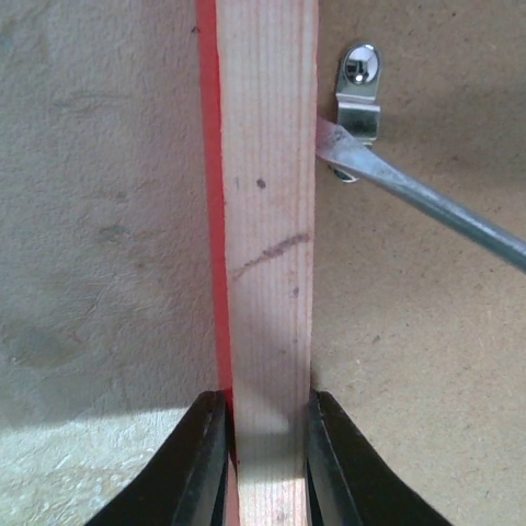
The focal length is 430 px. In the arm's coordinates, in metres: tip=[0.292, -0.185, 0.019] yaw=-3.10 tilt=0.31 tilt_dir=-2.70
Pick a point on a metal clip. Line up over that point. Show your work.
Metal clip: pixel (361, 66)
Going straight down, the gripper lands at: (267, 415)
Offset right in the picture: about 0.017 m
Offset up in the picture: about 0.071 m
Picture right, in the arm's axes = (cos(yaw), sin(yaw)) = (cos(-3.10), sin(-3.10)) = (-0.999, -0.042)
Picture up, in the arm's axes = (-sin(yaw), cos(yaw)) = (0.042, -0.999)
Move = offset right * picture right + offset up * picture up = 0.017 * (-0.999, -0.042) + 0.071 * (0.042, -0.999) = (-0.014, -0.072) m
Target = tip + move = (0.292, -0.185) + (-0.014, -0.072) = (0.278, -0.257) m
Distance to move = sqrt((-0.014)^2 + (-0.072)^2) = 0.073 m
Lined up already (within 0.02 m)? 0.073 >= 0.02, so no
